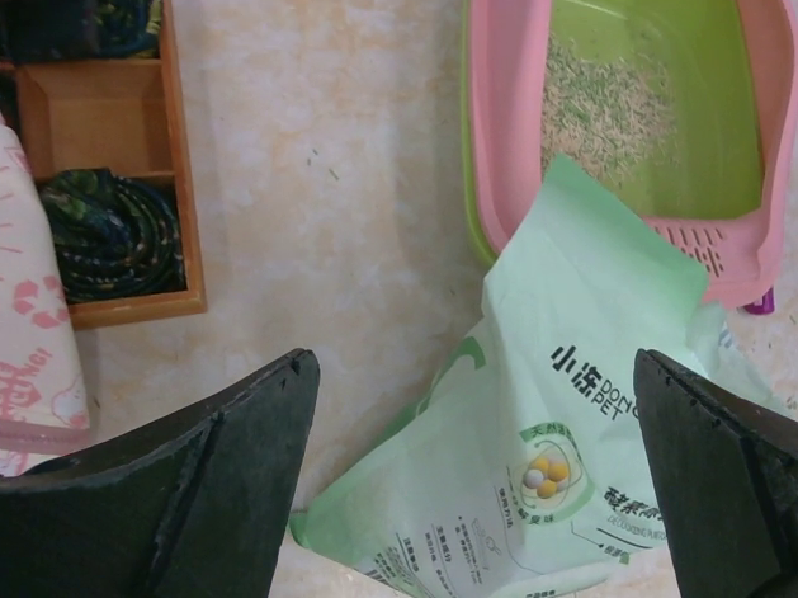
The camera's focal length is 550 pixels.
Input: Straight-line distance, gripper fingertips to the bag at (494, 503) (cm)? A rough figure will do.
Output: 15
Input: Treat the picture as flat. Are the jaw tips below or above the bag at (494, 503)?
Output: above
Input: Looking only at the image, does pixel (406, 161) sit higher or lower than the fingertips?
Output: higher
